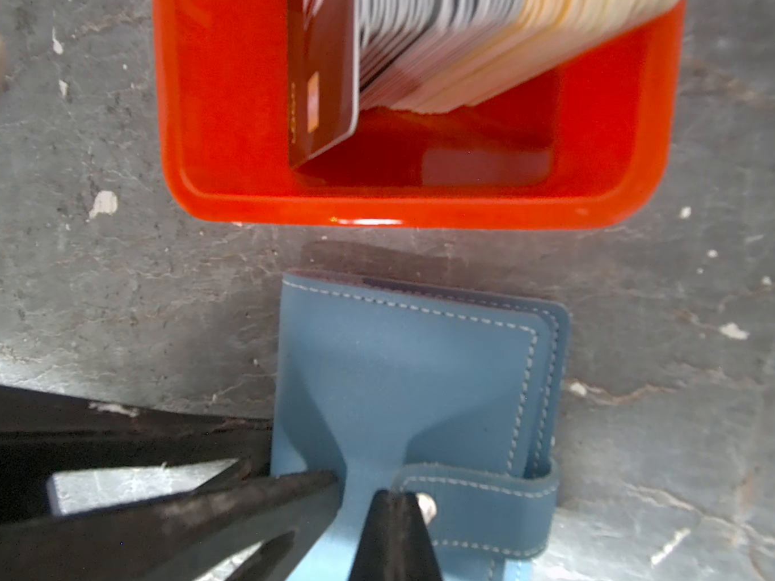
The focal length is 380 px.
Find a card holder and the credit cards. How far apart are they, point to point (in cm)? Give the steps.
Card holder: at (405, 375), depth ~ 10.0 cm
Credit cards: at (323, 68), depth ~ 8.0 cm
Gap in the image plane ~ 6.7 cm
Depth gap = 10.0 - 8.0 = 2.0 cm
Straight-line distance = sqrt(gap in the image plane**2 + depth gap**2) = sqrt(6.7**2 + 2.0**2) = 7.0 cm
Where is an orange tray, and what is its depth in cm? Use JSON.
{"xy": [196, 3], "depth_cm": 8.2}
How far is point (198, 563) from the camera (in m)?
0.07
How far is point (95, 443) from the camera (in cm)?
8.9
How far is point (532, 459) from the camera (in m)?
0.10
